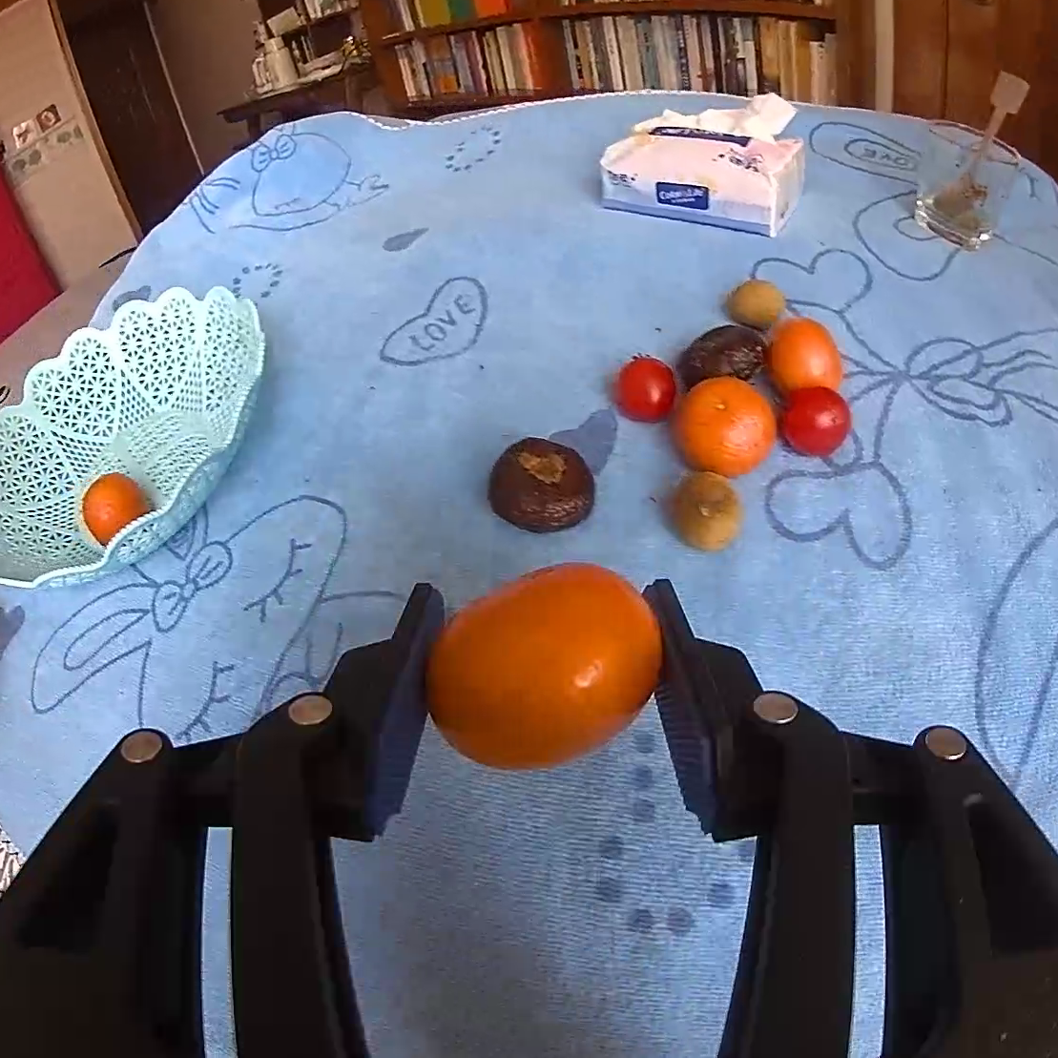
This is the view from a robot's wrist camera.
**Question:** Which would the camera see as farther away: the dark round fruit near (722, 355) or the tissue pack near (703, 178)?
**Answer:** The tissue pack

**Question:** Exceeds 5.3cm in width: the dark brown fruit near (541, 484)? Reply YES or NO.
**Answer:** NO

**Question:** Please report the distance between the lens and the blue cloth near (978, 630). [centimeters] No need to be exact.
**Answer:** 16cm

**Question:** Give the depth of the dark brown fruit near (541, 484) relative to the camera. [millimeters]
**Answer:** 216mm

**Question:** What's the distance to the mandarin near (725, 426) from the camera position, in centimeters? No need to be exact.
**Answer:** 21cm

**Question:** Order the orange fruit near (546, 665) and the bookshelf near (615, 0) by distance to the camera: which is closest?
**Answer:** The orange fruit

